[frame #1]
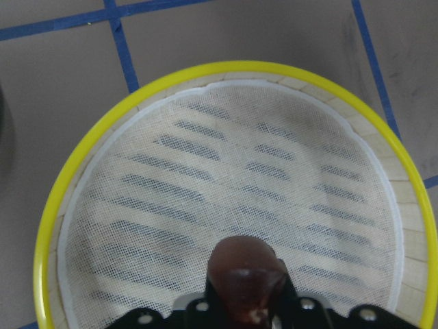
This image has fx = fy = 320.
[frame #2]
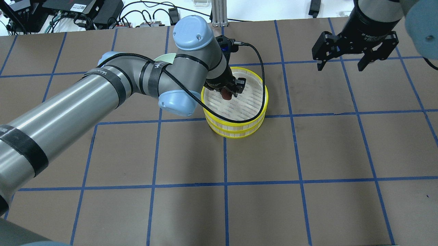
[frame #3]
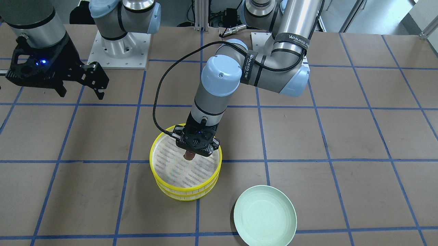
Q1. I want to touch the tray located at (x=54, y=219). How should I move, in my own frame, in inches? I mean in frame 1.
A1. left by 3.8 inches, up by 1.2 inches and forward by 0.1 inches

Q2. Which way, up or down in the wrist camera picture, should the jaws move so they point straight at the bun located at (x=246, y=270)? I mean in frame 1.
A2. up

